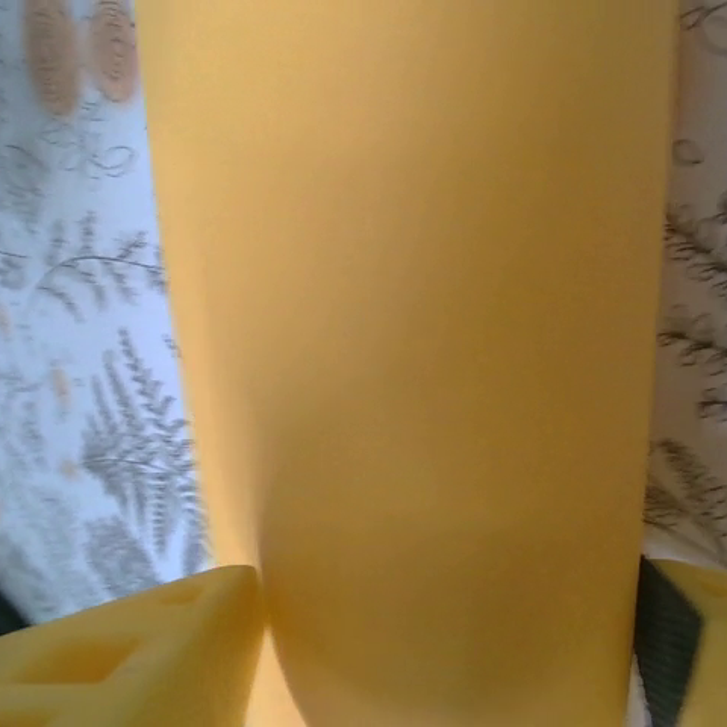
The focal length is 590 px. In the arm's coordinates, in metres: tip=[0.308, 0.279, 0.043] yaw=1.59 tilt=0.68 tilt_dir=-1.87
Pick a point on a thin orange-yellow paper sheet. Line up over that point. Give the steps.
Thin orange-yellow paper sheet: at (409, 188)
Going straight down, the gripper lands at: (449, 588)
Offset right in the picture ≈ -0.002 m
Offset up in the picture ≈ 0.060 m
Picture right, in the arm's axes = (cos(yaw), sin(yaw)) = (cos(1.59), sin(1.59)) = (-0.019, 1.000)
Picture up, in the arm's axes = (-sin(yaw), cos(yaw)) = (-1.000, -0.019)
Move = offset right × picture right + offset up × picture up = -0.002 × (-0.019, 1.000) + 0.060 × (-1.000, -0.019) = (-0.060, -0.003) m
New position = tip + move = (0.308, 0.279) + (-0.060, -0.003) = (0.248, 0.276) m
Length of the move = √((-0.060)² + (-0.003)²) = 0.060 m
Lined up before moving (within 0.02 m)? 0.060 ≥ 0.02, so no
